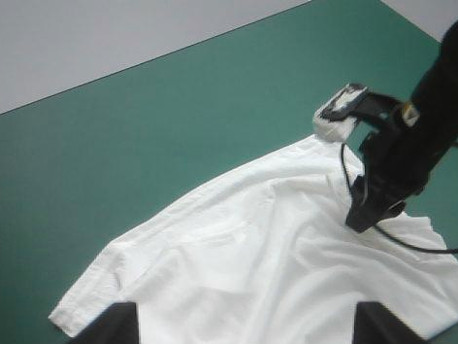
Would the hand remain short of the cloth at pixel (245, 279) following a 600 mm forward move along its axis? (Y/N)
N
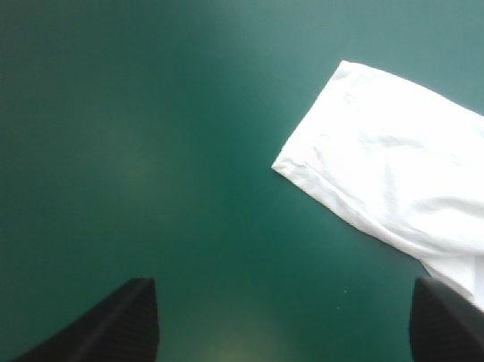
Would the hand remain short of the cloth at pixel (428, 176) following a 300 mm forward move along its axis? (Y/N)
N
